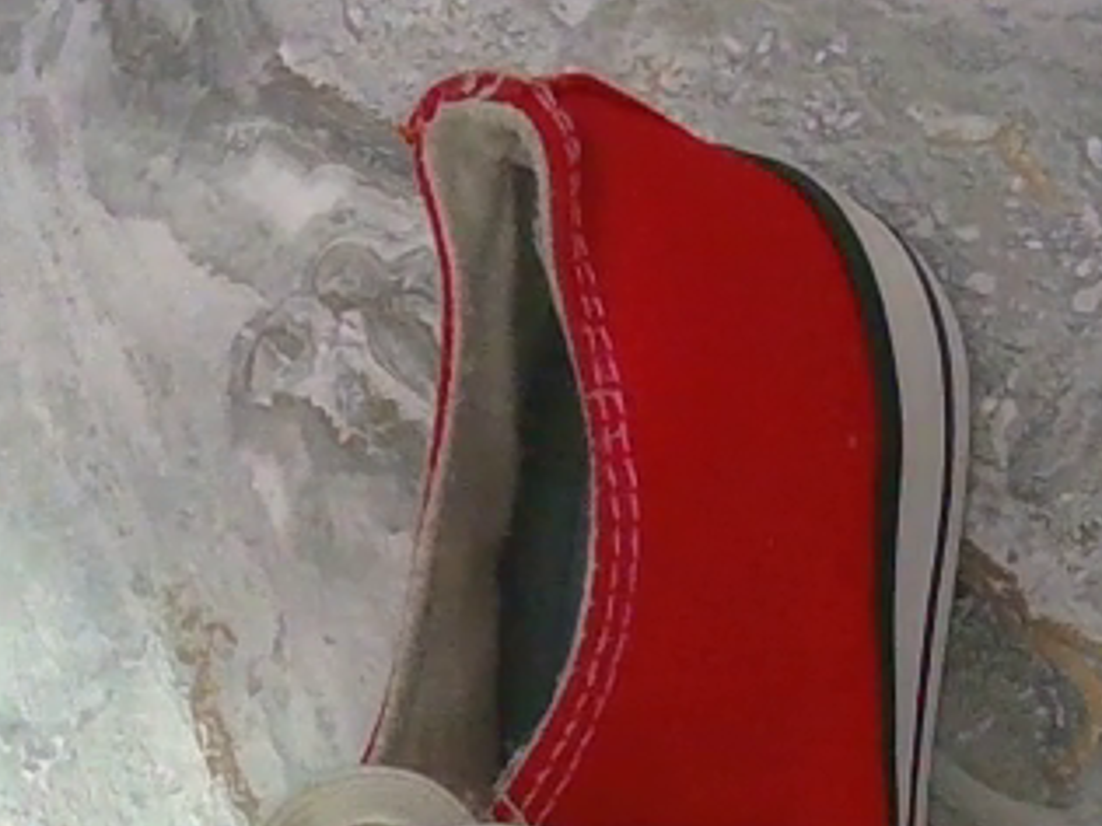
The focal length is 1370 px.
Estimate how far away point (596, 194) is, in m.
0.154
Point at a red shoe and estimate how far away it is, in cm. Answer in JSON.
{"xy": [701, 425], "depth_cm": 15.6}
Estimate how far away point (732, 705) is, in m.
0.152
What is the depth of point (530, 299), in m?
0.164
